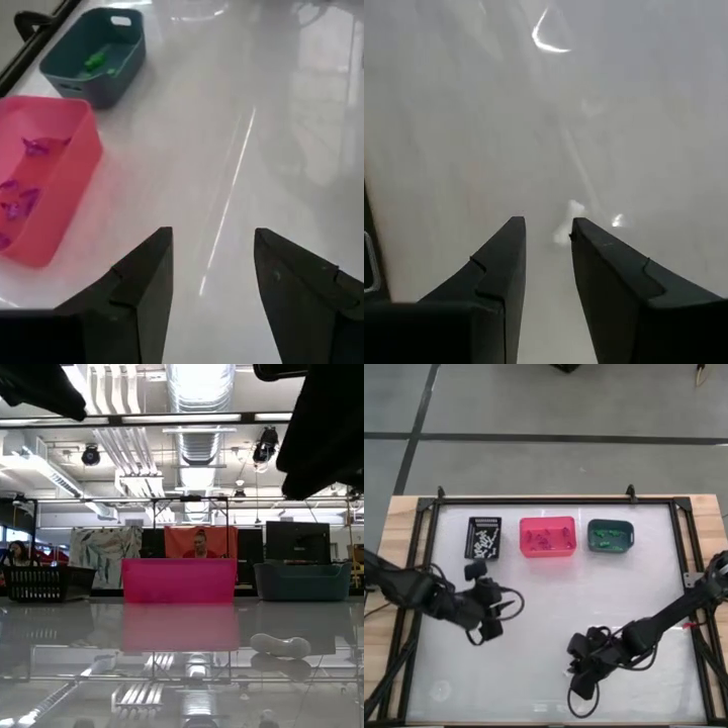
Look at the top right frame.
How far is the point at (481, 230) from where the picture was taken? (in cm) 19.9
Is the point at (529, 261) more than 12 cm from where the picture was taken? Yep
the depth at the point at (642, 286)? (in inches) 2.6
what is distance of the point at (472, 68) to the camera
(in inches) 8.7
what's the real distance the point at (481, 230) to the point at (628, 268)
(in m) 0.139
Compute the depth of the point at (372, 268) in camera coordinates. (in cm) 20.7
